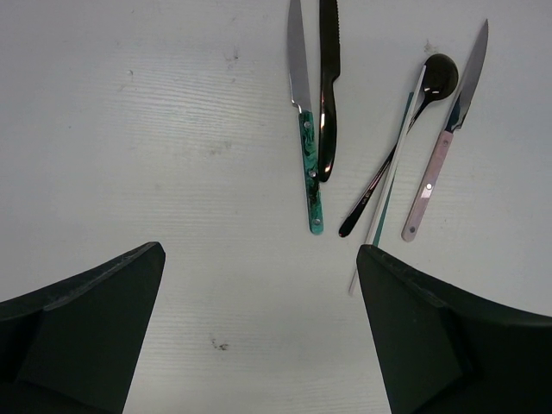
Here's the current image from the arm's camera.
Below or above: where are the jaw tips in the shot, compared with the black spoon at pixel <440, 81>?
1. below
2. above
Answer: 1.
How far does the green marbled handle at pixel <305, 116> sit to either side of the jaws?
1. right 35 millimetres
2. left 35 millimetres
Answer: 1.
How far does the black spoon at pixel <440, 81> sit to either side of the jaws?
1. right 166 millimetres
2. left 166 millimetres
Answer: 1.
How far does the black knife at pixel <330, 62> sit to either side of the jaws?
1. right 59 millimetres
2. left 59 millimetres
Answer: 1.
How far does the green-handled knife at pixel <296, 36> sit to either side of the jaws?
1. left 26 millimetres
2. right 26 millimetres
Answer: 2.
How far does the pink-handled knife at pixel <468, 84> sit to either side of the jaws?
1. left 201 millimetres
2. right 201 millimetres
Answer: 2.
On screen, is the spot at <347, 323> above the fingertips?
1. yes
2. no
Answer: 2.
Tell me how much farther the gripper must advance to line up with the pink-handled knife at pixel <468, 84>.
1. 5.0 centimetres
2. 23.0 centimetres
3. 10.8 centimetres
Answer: 2.
